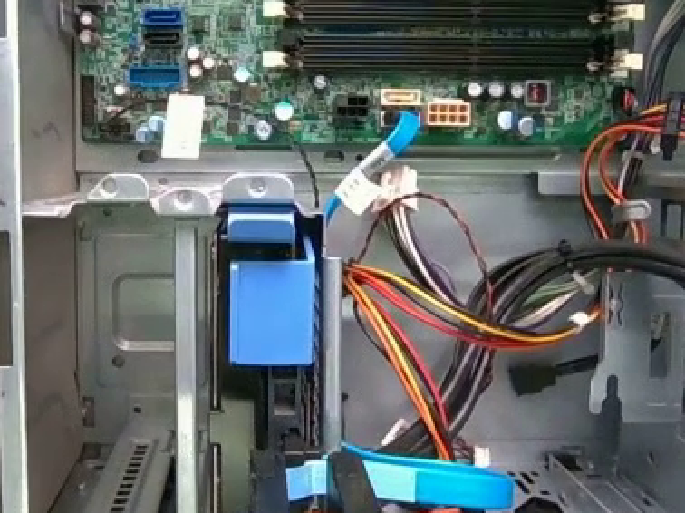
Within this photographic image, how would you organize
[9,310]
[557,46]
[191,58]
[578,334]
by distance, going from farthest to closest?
[578,334] → [557,46] → [191,58] → [9,310]

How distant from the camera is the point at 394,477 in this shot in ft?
0.63

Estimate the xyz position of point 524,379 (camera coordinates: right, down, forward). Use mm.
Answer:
(86, 58, 358)

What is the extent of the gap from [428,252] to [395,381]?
6.3 centimetres

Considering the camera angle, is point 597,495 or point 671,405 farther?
point 597,495

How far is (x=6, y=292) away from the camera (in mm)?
162

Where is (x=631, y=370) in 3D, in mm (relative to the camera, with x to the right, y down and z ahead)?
(114, 45, 302)

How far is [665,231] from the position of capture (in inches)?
12.35

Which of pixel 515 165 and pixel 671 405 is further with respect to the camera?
pixel 515 165

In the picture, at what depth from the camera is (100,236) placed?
0.32 m

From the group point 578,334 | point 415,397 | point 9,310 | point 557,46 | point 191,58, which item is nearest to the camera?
point 9,310

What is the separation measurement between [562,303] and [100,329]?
0.21 meters

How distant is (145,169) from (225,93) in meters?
0.05

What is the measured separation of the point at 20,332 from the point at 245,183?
6.5 centimetres

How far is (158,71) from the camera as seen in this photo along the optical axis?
0.985ft

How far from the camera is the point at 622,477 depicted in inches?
13.85

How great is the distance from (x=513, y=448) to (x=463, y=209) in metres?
0.12

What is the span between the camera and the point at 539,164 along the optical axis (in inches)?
13.38

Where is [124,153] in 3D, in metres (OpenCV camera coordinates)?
(-0.098, -0.046, 0.313)

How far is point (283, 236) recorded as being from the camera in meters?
0.17

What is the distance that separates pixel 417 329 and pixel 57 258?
0.545 ft

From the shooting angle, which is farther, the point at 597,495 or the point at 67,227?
the point at 597,495

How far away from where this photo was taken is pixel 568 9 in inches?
12.48
